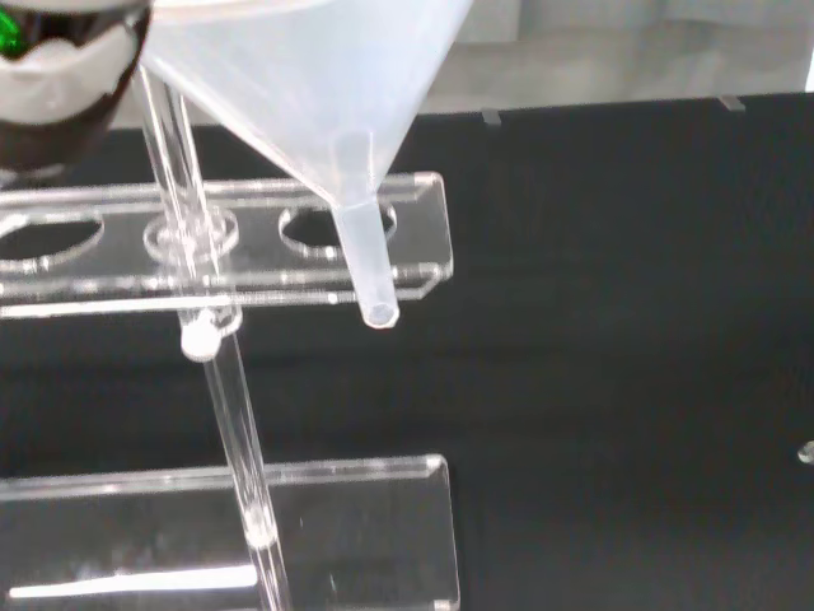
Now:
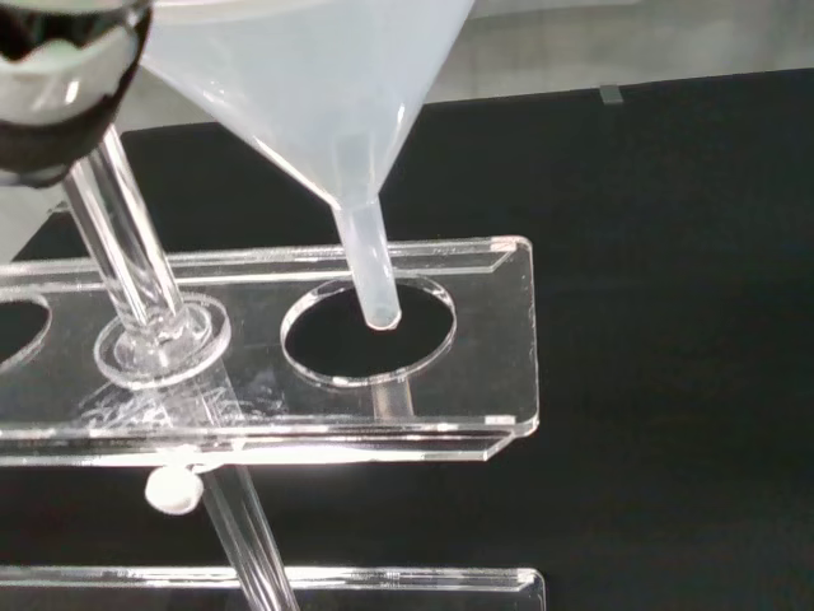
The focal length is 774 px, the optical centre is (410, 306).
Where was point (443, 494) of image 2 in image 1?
[367, 412]
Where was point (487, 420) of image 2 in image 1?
[420, 266]
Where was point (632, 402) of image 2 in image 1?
[513, 344]
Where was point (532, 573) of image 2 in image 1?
[438, 458]
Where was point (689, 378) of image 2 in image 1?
[555, 326]
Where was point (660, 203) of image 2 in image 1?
[533, 201]
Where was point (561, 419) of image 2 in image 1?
[458, 357]
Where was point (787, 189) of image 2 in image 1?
[631, 192]
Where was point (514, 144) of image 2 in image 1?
[414, 155]
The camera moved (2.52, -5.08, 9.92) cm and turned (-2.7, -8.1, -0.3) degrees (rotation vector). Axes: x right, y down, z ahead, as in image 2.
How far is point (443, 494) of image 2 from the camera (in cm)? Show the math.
Same point in image 1: (367, 412)
Lens distortion: small
Without the rotation = (367, 412) rotated by (2.7, 8.1, 0.3) degrees = (476, 375)
Parallax in y = 375 − 494 = -119 px
Pixels from centre = 375 − 306 = 69 px
Depth = (focal length × move down − pixels from centre × move ahead) ÷ parallax = (774 × (-5.08) − 69 × 9.92) ÷ (-119) = (-3931.92 − 684.48) ÷ (-119) = -4616.4 ÷ (-119) = 38.8 cm
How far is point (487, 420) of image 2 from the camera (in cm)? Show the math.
Same point in image 1: (420, 266)
Lens distortion: small
Without the rotation = (420, 266) rotated by (2.7, 8.1, 0.3) degrees = (531, 229)
Parallax in y = 229 − 420 = -191 px
Pixels from centre = 229 − 306 = -77 px
Depth = (focal length × move down − pixels from centre × move ahead) ÷ parallax = (774 × (-5.08) − (-77) × 9.92) ÷ (-191) = (-3931.92 − (-763.84)) ÷ (-191) = -3168.08 ÷ (-191) = 16.6 cm
